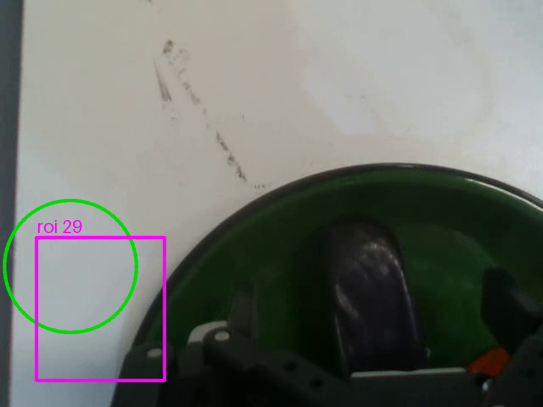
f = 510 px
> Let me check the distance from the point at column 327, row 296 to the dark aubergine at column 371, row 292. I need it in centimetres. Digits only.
1.7
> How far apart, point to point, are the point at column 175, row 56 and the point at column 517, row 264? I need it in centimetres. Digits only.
18.3
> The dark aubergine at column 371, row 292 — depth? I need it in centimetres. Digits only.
19.5
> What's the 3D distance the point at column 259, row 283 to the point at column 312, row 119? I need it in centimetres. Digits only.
8.2
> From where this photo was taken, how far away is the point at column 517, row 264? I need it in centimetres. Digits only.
21.8
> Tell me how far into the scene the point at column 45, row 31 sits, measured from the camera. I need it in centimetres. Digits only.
25.9
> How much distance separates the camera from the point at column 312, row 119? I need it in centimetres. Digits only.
24.5
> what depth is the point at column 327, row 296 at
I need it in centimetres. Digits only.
20.1
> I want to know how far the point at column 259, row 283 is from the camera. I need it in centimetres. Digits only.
22.6
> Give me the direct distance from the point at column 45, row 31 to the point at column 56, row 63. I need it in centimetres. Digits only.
1.8
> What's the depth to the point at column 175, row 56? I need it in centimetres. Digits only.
25.3
